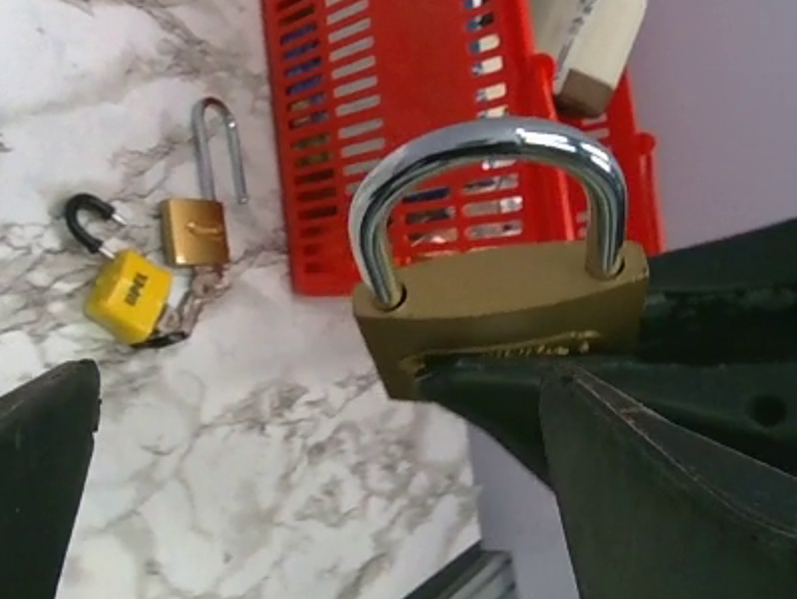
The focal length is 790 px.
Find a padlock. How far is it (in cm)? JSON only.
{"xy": [559, 295], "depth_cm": 17.1}
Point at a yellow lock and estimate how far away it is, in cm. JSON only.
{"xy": [133, 285], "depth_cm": 46.4}
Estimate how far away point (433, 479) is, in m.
0.805
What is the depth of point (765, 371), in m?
0.187
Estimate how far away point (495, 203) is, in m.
0.529
